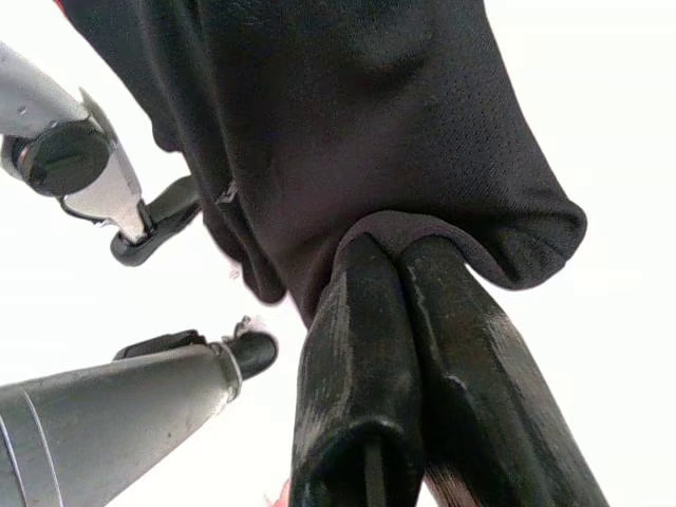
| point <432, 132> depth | 8.6 cm. |
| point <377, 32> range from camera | 8.2 cm. |
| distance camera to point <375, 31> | 8.2 cm. |
